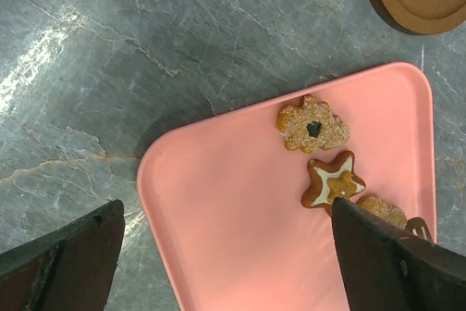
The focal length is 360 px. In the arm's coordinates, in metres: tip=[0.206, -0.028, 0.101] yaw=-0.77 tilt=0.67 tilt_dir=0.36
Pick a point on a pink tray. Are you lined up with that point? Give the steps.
Pink tray: at (249, 257)
Going straight down, the gripper lands at: (181, 159)
Error right in the picture ~ 0.048 m
Error up in the picture ~ -0.080 m
Picture right, in the arm's axes = (cos(yaw), sin(yaw)) = (cos(-0.77), sin(-0.77)) = (0.718, -0.696)
Picture up, in the arm's axes = (-sin(yaw), cos(yaw)) = (0.696, 0.718)
Move = error right * picture right + error up * picture up = 0.048 * (0.718, -0.696) + (-0.080) * (0.696, 0.718) = (-0.021, -0.091) m
New position = tip + move = (0.206, -0.028) + (-0.021, -0.091) = (0.185, -0.119) m
Distance to move = sqrt((-0.021)**2 + (-0.091)**2) = 0.093 m
Lined up (within 0.02 m)? 0.093 >= 0.02, so no
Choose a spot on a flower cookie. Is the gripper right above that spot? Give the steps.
Flower cookie: at (309, 126)
Going straight down, the gripper lands at: (181, 159)
Error right in the picture ~ 0.084 m
Error up in the picture ~ 0.019 m
Picture right, in the arm's axes = (cos(yaw), sin(yaw)) = (cos(-0.77), sin(-0.77)) = (0.718, -0.696)
Picture up, in the arm's axes = (-sin(yaw), cos(yaw)) = (0.696, 0.718)
Move = error right * picture right + error up * picture up = 0.084 * (0.718, -0.696) + 0.019 * (0.696, 0.718) = (0.074, -0.045) m
New position = tip + move = (0.206, -0.028) + (0.074, -0.045) = (0.280, -0.073) m
Distance to move = sqrt(0.074**2 + (-0.045)**2) = 0.087 m
Lined up (within 0.02 m)? 0.087 >= 0.02, so no
